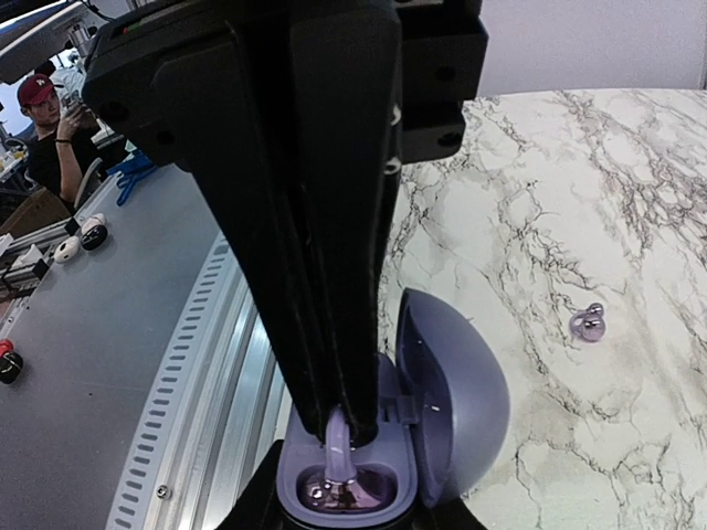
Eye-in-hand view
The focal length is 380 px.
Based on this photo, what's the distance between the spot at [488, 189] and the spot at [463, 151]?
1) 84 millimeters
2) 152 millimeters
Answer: 1
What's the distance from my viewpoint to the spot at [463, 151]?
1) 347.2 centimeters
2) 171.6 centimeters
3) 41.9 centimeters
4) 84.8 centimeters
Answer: 3
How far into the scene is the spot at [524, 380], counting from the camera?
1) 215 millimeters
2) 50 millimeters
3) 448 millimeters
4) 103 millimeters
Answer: 1
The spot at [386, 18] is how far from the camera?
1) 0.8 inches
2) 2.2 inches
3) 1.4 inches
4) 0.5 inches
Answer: 2
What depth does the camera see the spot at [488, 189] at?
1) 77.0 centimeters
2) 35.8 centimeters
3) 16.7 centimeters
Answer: 2
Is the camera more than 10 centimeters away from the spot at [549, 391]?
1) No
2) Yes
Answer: 2
